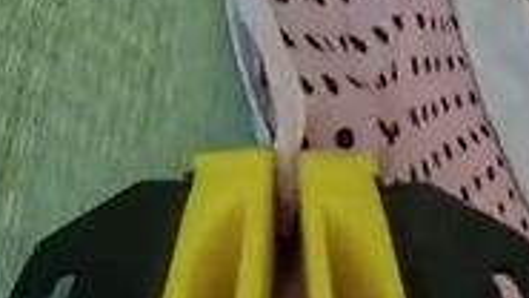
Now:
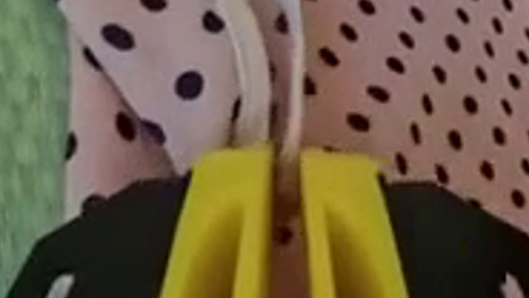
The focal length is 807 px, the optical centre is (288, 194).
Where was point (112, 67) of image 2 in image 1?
hidden
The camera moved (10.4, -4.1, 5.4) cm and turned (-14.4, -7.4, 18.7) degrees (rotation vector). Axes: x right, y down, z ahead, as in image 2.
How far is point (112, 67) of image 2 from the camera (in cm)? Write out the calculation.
Match in image 1: hidden, so can't triangulate
Depth ≈ 20.5 cm
